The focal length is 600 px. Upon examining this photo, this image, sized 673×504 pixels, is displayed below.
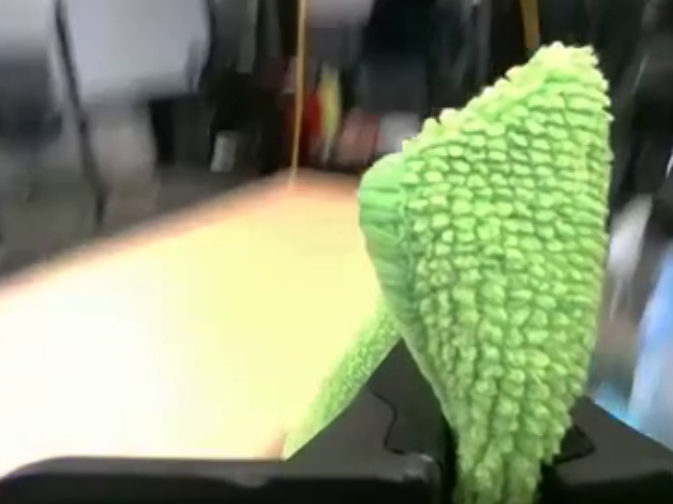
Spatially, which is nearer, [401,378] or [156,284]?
[401,378]

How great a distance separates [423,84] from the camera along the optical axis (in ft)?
11.22

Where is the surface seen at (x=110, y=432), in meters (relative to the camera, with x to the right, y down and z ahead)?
(-0.272, 0.218, 0.748)

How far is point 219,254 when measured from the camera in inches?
50.73

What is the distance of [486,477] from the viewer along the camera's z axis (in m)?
0.07

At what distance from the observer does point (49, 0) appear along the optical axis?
134.23 inches

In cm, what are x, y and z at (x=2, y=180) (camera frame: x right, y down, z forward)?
(-186.7, -40.4, 348.3)

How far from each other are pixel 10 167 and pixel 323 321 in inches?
123.95

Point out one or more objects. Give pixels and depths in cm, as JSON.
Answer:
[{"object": "green towel", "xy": [508, 401], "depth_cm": 6.7}]

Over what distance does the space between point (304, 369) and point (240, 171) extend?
2788mm

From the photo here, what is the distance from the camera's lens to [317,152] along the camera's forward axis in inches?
103.85

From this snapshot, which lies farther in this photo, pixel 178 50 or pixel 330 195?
pixel 178 50

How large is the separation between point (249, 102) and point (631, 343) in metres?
3.04

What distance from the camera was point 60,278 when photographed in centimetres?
121.0

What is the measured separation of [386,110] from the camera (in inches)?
126.36

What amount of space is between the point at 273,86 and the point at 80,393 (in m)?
2.75

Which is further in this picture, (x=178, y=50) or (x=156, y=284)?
(x=178, y=50)

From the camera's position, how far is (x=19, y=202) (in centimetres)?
357.7
